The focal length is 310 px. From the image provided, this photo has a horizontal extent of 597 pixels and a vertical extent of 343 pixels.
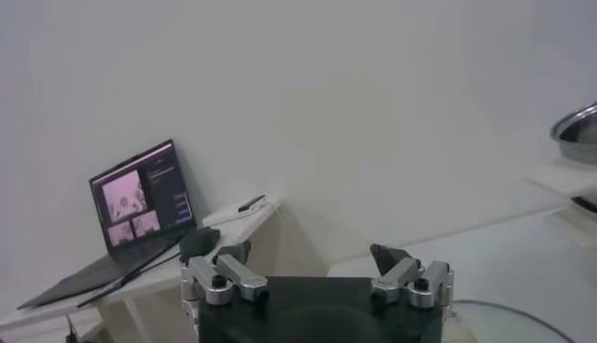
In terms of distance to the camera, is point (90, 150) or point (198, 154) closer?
point (198, 154)

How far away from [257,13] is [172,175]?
1.558 ft

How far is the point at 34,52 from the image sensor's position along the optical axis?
3.036 feet

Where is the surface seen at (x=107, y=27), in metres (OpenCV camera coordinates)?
(-0.527, -0.398, 0.831)

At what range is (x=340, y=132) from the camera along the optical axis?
699 mm

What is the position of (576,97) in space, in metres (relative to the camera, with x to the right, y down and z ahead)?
(0.502, -0.137, 0.553)

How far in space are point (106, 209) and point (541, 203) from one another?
1.13 m

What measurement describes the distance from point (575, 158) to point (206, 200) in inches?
30.20

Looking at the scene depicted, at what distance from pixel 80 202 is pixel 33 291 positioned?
0.52 meters

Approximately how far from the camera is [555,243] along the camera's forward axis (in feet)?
1.65

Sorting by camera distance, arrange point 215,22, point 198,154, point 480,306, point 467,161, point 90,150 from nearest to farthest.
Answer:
point 480,306 → point 467,161 → point 215,22 → point 198,154 → point 90,150

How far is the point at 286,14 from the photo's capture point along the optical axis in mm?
679

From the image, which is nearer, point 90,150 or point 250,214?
point 250,214

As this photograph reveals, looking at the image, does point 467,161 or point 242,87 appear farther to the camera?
point 242,87

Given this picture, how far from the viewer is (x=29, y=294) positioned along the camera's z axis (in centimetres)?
119.9

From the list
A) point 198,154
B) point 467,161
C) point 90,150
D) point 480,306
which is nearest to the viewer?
point 480,306

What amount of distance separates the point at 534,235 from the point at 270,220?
1.833 feet

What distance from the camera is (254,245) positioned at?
83.1 cm

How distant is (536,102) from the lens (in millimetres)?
574

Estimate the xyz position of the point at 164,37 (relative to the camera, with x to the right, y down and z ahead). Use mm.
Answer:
(-349, -348, 784)

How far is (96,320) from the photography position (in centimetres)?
114.8

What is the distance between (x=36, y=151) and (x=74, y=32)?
0.43 metres

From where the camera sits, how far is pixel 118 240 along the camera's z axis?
935mm
